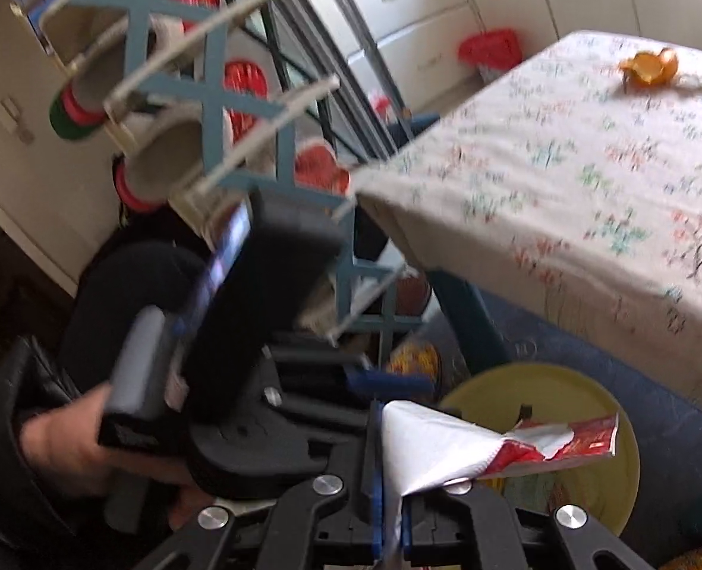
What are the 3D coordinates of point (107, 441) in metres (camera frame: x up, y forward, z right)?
(-0.051, 0.099, -0.087)

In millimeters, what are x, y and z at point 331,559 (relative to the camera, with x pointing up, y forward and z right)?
(-59, 63, -6)

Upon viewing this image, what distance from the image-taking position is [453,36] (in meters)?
1.256

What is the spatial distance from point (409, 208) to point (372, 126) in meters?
0.514

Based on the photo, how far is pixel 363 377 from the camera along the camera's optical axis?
199mm

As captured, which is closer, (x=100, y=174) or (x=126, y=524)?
(x=126, y=524)

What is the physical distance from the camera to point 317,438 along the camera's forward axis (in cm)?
12.8

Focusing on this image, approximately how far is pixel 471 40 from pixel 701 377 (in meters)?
1.604

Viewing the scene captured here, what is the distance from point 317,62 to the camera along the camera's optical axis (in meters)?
0.607

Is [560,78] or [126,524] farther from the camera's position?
[560,78]

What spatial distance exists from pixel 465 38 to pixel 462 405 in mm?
1576

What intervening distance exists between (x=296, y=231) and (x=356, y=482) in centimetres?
6.8

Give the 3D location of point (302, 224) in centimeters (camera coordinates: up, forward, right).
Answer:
(1.7, 10.2, -1.4)

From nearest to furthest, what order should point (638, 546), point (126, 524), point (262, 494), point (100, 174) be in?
point (262, 494)
point (126, 524)
point (638, 546)
point (100, 174)

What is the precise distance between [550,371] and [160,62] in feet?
1.707

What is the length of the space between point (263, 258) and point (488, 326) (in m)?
0.405

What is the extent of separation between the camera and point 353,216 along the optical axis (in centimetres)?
53.7

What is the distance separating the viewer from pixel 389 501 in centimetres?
7.7

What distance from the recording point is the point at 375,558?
0.063 metres

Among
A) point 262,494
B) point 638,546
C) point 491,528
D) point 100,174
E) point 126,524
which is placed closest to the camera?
point 491,528

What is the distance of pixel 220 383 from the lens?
111 millimetres

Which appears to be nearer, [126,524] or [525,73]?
[126,524]

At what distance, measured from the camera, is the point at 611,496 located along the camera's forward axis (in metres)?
0.235
